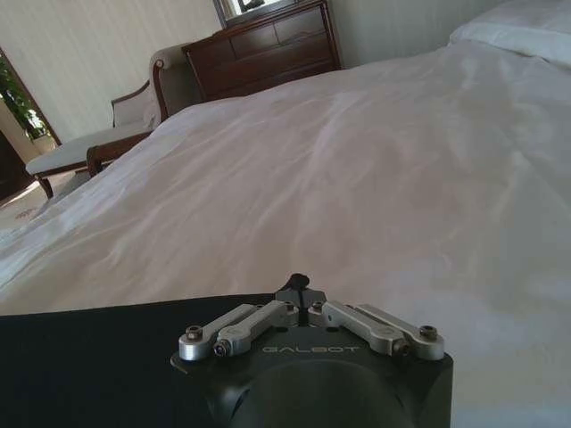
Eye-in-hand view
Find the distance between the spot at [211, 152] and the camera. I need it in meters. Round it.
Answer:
Approximately 0.74 meters.
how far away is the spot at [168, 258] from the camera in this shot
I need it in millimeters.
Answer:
Approximately 424 millimeters.
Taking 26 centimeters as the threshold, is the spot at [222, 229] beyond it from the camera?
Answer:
Yes.
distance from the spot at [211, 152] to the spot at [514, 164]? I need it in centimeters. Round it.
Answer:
Approximately 55 centimeters.
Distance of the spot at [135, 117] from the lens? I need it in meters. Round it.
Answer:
Approximately 3.46 meters.
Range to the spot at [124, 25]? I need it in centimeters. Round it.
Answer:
Approximately 318 centimeters.
